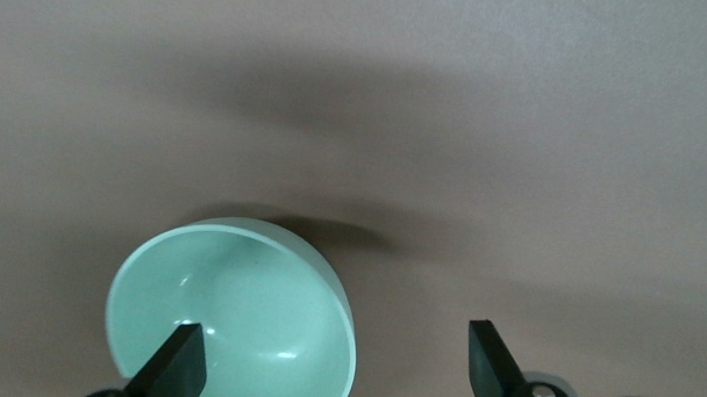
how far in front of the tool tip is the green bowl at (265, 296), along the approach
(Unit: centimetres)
Close to 11 cm.

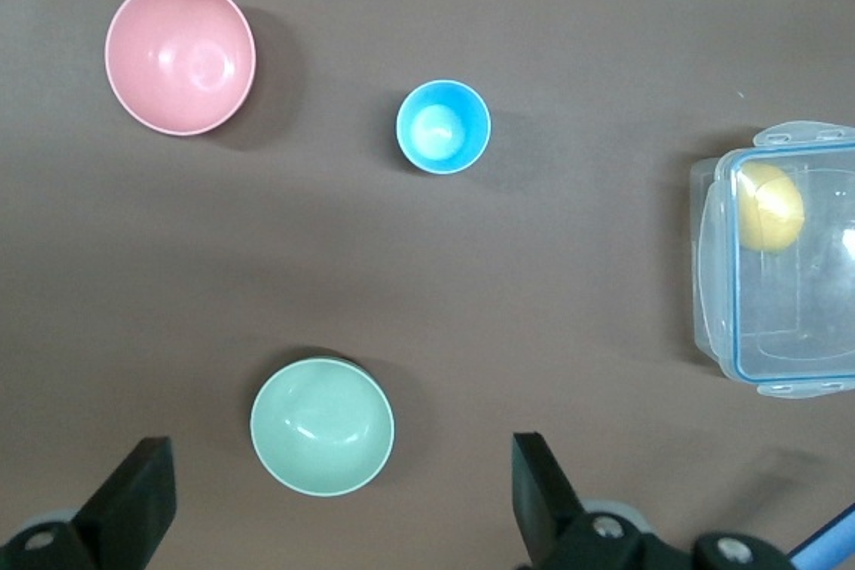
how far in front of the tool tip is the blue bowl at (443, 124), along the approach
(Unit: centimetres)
Close to 40 cm.

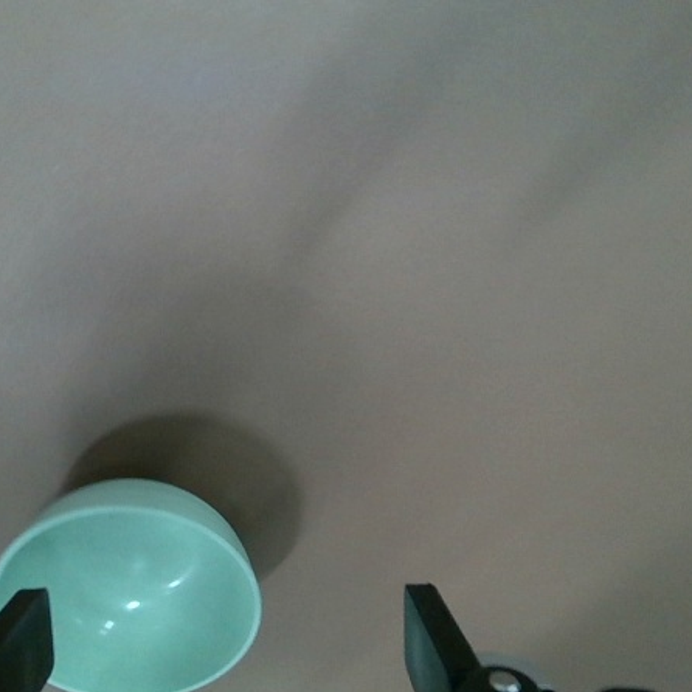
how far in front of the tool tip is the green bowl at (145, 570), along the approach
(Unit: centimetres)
Close to 15 cm.

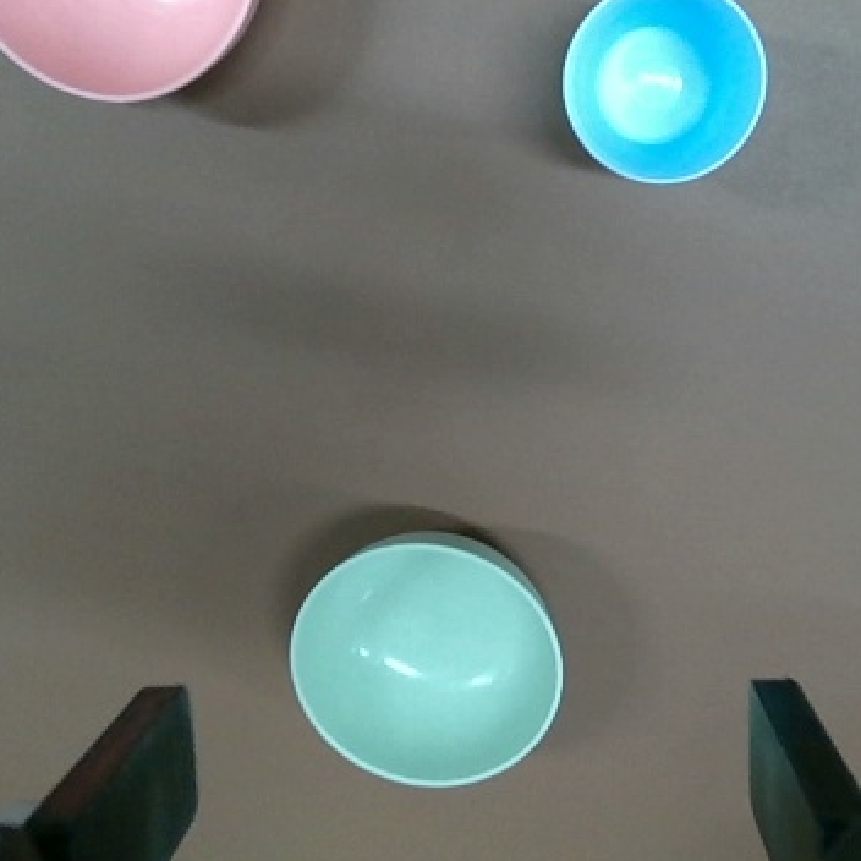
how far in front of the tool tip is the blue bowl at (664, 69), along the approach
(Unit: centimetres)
Close to 29 cm.

